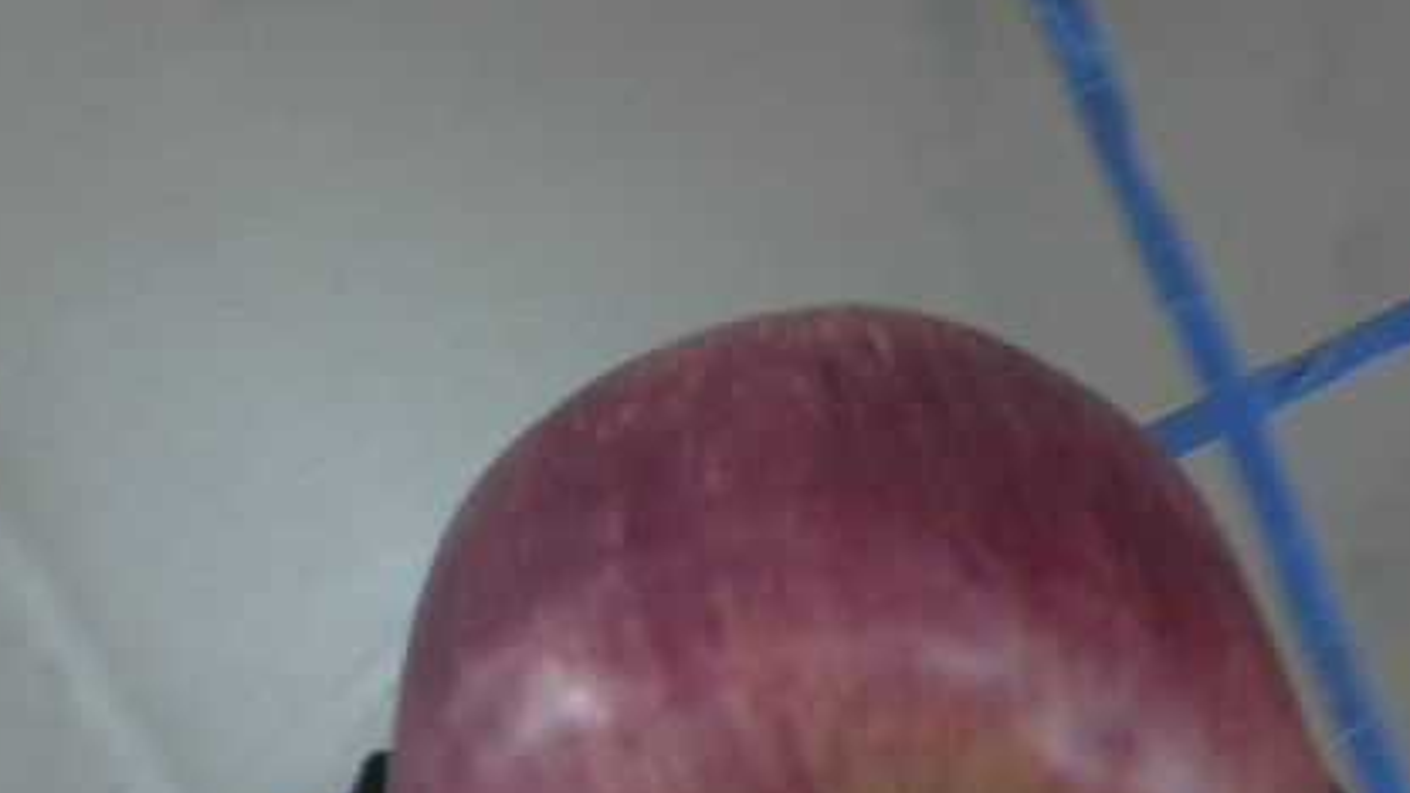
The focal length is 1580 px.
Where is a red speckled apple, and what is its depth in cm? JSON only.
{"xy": [845, 713], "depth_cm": 10.1}
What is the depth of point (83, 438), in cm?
34.0
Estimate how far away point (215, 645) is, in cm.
35.4
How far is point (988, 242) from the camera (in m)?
0.336
